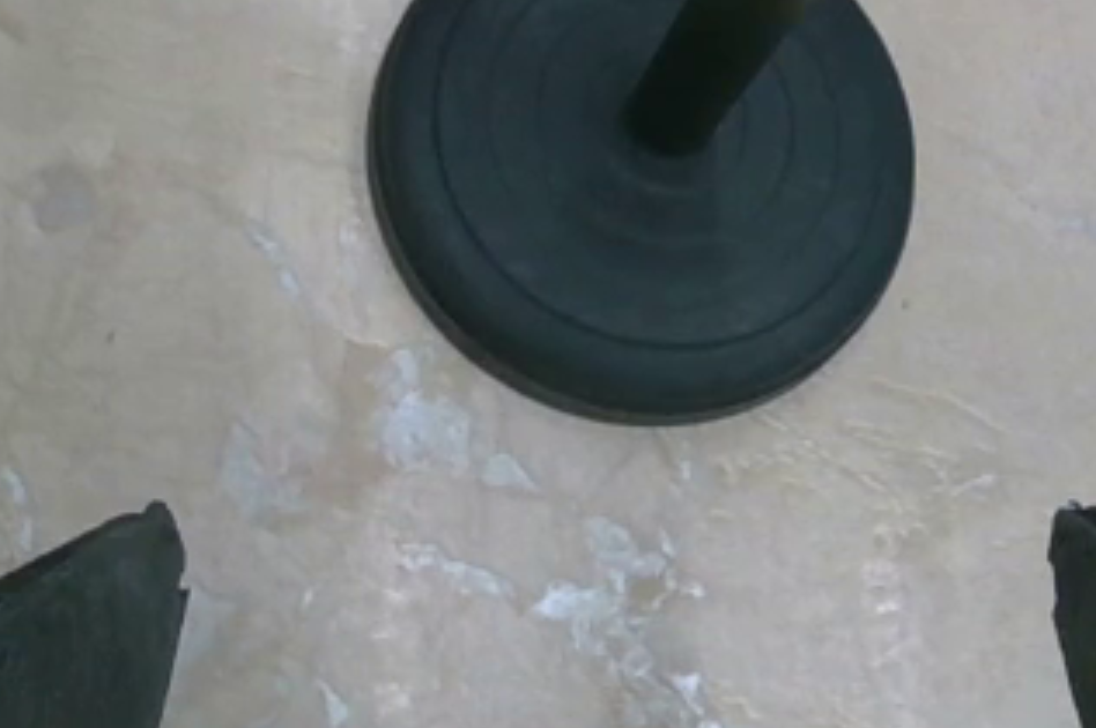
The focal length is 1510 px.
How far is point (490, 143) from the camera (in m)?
0.28
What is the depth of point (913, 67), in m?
0.33
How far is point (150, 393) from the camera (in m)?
0.27
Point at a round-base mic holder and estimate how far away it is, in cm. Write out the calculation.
Position in the image: (636, 275)
Edges: (411, 10), (867, 314)
Apparent size = √((867 − 411)² + (314 − 10)²) = 548 px
True size ≈ 10.6 cm
Depth = focal length × true size ÷ apparent size = 1510 × 10.6 ÷ 548 = 29.2 cm
